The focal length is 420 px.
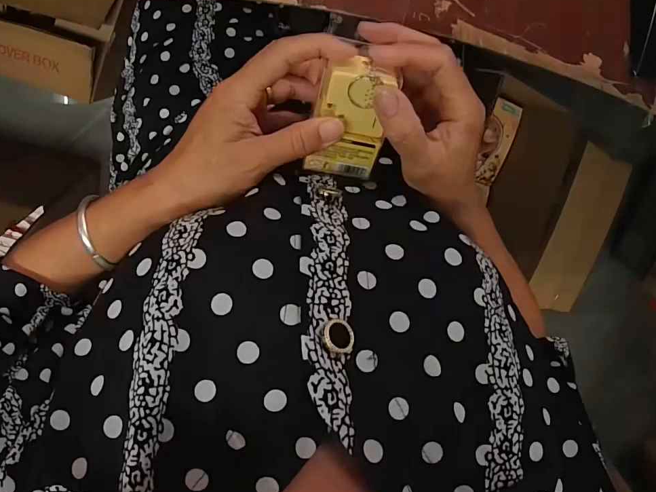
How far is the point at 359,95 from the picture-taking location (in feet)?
0.82

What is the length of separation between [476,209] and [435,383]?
16.2 centimetres

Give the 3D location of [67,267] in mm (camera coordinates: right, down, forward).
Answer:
(-197, 22, 277)

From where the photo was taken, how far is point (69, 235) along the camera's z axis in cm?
28.8

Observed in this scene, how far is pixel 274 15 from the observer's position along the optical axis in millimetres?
417

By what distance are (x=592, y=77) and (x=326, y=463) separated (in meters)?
0.43

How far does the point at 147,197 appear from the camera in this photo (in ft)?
0.86

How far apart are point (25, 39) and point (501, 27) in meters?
0.79

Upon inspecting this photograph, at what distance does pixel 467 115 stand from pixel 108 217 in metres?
0.26

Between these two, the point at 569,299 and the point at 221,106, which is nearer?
the point at 221,106

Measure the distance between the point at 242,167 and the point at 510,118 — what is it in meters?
0.77

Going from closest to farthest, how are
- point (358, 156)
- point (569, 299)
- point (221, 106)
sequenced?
point (221, 106) < point (358, 156) < point (569, 299)

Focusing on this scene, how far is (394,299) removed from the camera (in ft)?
0.70

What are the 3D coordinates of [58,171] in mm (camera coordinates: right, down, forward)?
(-709, -179, 931)

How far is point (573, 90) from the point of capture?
41.62 inches

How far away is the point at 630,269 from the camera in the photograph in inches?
47.79

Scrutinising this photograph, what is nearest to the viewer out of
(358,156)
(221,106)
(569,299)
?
(221,106)

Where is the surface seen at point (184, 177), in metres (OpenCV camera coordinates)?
(-0.091, -0.043, 0.254)

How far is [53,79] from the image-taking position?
0.62 m

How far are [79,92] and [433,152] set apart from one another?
2.282 feet

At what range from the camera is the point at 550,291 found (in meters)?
0.93
